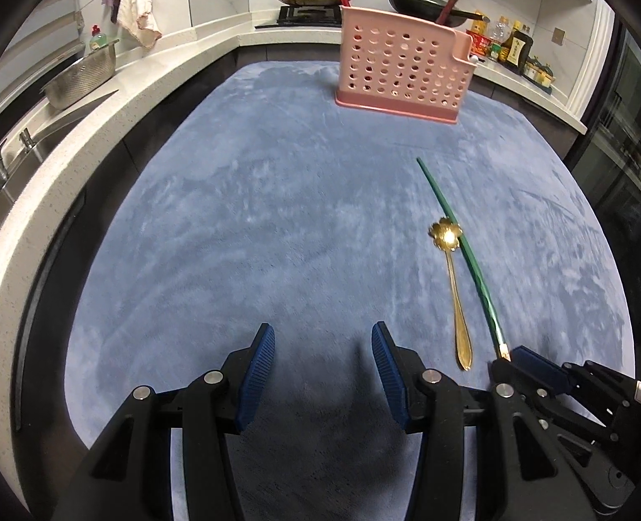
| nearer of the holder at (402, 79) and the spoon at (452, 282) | The spoon |
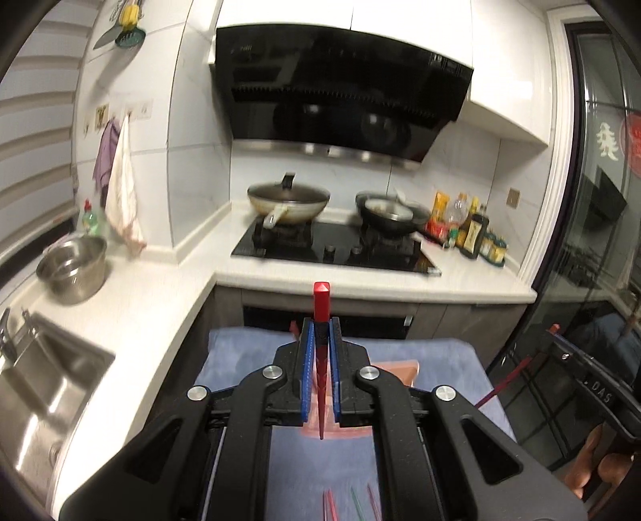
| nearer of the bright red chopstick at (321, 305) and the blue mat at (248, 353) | The bright red chopstick |
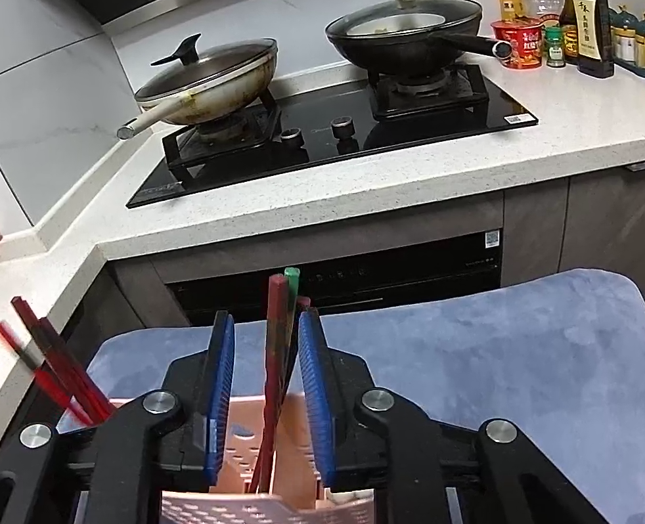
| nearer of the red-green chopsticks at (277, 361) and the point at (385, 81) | The red-green chopsticks at (277, 361) |
